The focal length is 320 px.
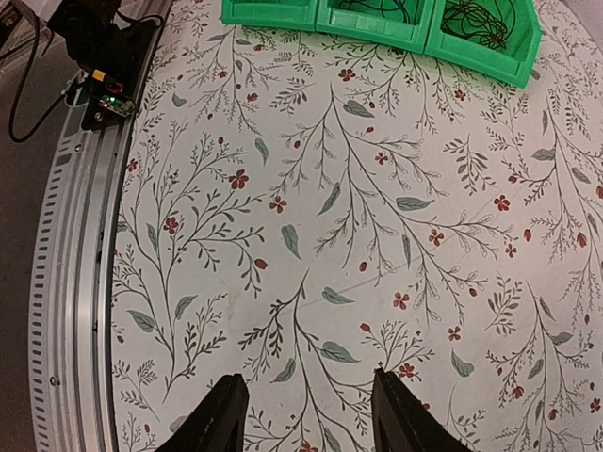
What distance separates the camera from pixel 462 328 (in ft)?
0.767

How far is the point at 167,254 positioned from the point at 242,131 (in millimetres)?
141

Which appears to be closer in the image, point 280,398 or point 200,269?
point 280,398

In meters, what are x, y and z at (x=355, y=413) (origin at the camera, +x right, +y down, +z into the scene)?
(0.042, 0.150, 0.222)

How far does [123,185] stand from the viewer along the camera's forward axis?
1.002 feet

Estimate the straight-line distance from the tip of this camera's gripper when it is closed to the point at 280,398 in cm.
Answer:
16.4

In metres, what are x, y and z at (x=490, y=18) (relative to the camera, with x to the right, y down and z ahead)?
(0.243, -0.266, 0.307)

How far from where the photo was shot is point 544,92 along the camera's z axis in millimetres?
296

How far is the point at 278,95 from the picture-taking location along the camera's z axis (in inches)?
12.55

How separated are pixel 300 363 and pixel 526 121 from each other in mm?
339

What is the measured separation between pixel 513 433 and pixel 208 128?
417 millimetres

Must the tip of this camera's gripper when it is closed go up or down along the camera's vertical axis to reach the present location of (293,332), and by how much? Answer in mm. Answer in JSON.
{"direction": "down", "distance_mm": 35}

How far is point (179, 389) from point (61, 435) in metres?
0.176

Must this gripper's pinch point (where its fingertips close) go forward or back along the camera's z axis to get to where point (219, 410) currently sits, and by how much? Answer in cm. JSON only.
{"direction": "back", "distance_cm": 2.1}

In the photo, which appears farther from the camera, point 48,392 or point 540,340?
point 48,392

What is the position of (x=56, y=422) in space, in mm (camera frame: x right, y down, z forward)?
(-268, 215, 230)

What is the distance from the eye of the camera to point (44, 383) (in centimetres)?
24.4

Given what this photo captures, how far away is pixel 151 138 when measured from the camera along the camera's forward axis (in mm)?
319

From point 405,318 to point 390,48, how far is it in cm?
29.5

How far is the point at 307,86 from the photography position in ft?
1.048

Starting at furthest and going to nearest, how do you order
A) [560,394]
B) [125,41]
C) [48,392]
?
[125,41]
[48,392]
[560,394]

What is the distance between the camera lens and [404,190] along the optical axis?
274 mm

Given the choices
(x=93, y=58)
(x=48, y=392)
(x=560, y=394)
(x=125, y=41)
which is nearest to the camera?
(x=560, y=394)

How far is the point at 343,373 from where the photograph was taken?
9.19 inches

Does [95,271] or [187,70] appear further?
[187,70]

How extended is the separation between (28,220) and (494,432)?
1.828ft

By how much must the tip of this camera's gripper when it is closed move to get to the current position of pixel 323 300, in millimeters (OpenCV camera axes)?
(15, 9, 159)
